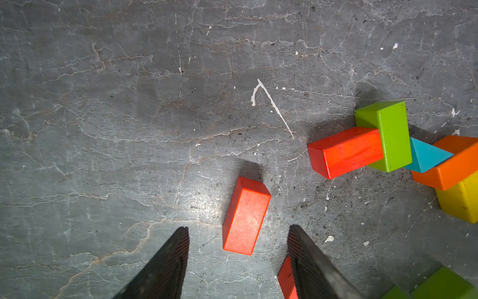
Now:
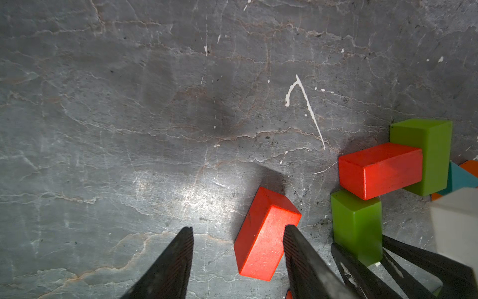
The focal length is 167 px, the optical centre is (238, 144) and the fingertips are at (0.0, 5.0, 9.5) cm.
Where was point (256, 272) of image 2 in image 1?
[237, 247]
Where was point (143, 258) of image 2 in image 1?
[148, 242]
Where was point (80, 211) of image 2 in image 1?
[97, 205]
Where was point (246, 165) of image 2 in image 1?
[225, 158]
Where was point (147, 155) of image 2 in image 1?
[143, 157]
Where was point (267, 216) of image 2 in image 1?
[240, 198]
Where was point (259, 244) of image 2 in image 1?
[236, 222]
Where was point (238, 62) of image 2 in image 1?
[207, 76]
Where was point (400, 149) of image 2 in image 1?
[360, 131]
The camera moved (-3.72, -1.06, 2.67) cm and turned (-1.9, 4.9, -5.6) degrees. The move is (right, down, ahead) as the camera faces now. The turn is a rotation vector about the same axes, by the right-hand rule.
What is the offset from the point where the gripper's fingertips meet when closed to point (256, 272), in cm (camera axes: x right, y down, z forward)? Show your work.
Match in image 1: (237, 247)
Lens distortion: small
With the camera's turn undone = (237, 247) rotated by (1.9, -4.9, 5.6) degrees = (213, 239)
Shift in x = 213 − 256 = -43 px
Pixels from centre = 213 − 238 = -25 px
Depth = (focal length × move right − pixels from centre × move ahead) ÷ shift = (167 × (-3.72) − (-25) × 2.67) ÷ (-43) = (-621.24 − (-66.75)) ÷ (-43) = -554.49 ÷ (-43) = 12.9 cm
Right of the camera ≈ 1.4 cm
Down from the camera ≈ 9.3 cm
From the fingertips = (right, down, depth) − fingertips = (1.4, 9.3, 12.9) − (0.0, 5.0, 9.5) = (1.4, 4.3, 3.4) cm
If I closed now, would that point be between the fingertips? no
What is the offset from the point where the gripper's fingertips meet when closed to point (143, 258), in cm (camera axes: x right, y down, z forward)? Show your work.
Match in image 1: (148, 242)
Lens distortion: small
With the camera's turn undone = (148, 242) rotated by (1.9, -4.9, 5.6) degrees = (121, 230)
Shift in y = 230 − 258 = -28 px
Pixels from centre = 230 − 144 = 86 px
Depth = (focal length × move down − pixels from centre × move ahead) ÷ shift = (167 × (-1.06) − 86 × 2.67) ÷ (-28) = (-177.02 − 229.62) ÷ (-28) = -406.64 ÷ (-28) = 14.5 cm
Right of the camera ≈ -8.3 cm
Down from the camera ≈ 9.3 cm
From the fingertips = (right, down, depth) − fingertips = (-8.3, 9.3, 14.5) − (0.0, 5.0, 9.5) = (-8.3, 4.3, 5.0) cm
If I closed now, would that point be between the fingertips? no
